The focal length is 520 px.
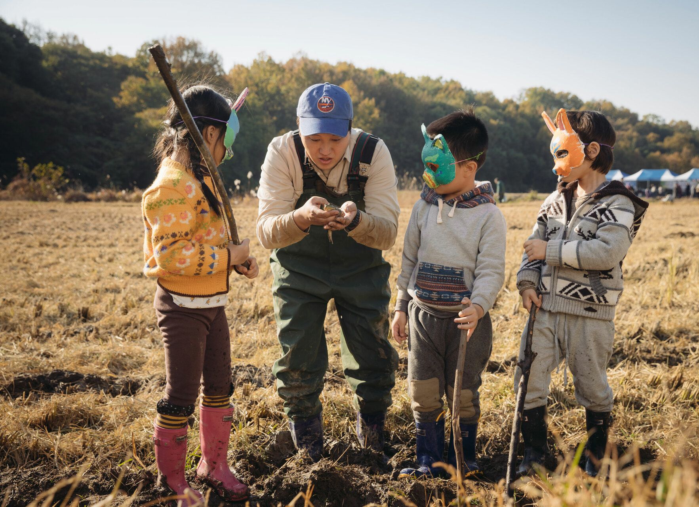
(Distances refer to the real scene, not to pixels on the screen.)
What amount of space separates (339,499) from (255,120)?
131 ft

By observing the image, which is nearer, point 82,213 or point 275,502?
point 275,502

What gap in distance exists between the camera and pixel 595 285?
2.64 metres

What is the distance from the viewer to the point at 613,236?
2535 mm

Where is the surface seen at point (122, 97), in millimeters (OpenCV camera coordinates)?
(-16810, -11579, 38625)

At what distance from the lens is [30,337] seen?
4586 mm

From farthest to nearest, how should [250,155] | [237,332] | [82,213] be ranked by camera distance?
1. [250,155]
2. [82,213]
3. [237,332]

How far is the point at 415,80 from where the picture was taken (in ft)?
254

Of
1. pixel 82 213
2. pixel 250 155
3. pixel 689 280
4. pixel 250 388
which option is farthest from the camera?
pixel 250 155

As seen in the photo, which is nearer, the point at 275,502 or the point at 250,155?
the point at 275,502

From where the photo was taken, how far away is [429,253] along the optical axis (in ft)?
9.09

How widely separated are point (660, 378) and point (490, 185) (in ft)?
6.32

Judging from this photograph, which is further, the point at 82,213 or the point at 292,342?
the point at 82,213

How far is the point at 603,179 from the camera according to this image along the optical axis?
2.75 meters

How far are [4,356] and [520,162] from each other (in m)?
63.6

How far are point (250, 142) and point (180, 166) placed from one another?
3797cm

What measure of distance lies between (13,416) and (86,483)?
0.92 meters

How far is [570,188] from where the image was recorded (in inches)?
112

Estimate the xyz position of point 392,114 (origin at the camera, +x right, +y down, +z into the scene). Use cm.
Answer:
(485, -1558, 5850)

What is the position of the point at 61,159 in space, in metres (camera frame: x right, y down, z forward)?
(-17.24, -5.64, 31.17)

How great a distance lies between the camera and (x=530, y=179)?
213 feet

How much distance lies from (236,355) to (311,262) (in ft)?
5.65

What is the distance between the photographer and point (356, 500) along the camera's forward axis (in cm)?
247
